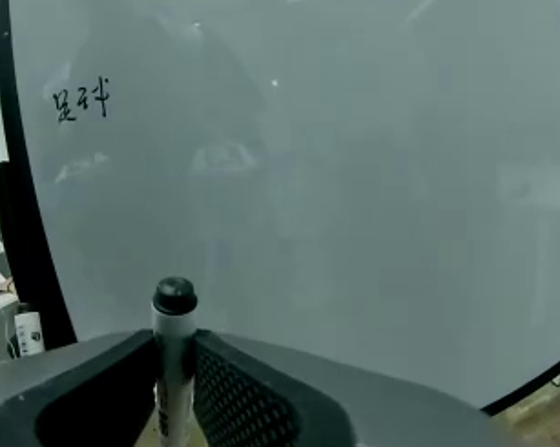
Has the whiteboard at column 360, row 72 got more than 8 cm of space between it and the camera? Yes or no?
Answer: yes
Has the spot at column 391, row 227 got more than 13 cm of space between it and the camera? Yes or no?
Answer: yes
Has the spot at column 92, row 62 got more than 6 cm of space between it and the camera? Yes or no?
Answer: yes
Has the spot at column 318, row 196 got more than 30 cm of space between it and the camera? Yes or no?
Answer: no
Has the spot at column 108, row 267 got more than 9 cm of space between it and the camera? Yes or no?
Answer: yes
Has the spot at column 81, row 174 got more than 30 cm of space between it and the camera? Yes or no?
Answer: no
